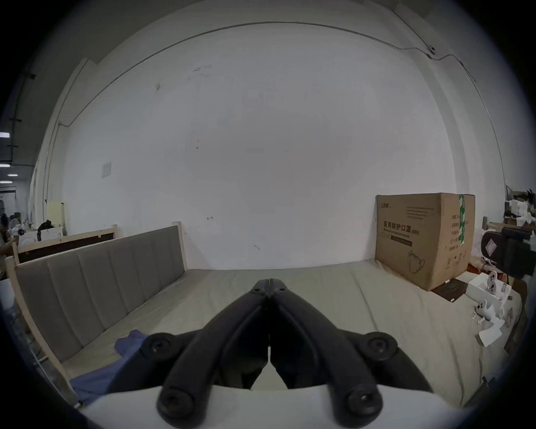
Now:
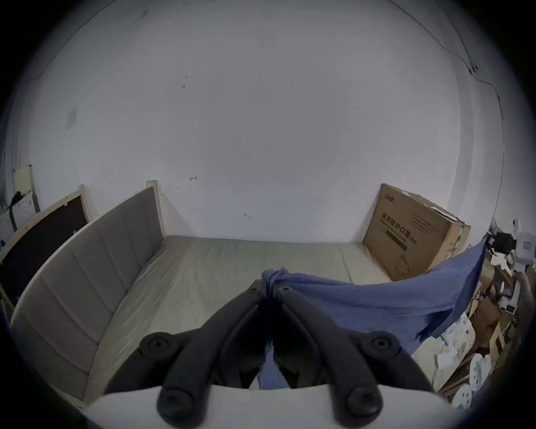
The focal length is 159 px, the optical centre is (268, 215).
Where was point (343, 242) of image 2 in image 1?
[355, 261]
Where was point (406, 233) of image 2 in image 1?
[407, 229]
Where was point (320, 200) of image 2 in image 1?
[319, 223]
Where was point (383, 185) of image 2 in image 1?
[377, 197]
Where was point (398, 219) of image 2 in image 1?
[397, 221]
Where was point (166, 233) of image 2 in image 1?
[187, 266]
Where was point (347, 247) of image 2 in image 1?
[358, 264]
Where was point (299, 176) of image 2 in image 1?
[295, 206]
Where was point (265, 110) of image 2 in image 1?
[258, 158]
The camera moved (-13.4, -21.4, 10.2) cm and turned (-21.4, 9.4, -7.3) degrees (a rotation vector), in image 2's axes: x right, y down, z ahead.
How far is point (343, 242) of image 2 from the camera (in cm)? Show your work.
Match in image 1: (355, 261)
Lens distortion: too large to triangulate
Estimated depth ≈ 111.7 cm
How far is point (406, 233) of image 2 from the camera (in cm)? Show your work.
Match in image 1: (407, 229)
Lens distortion: too large to triangulate
Estimated depth ≈ 71.5 cm
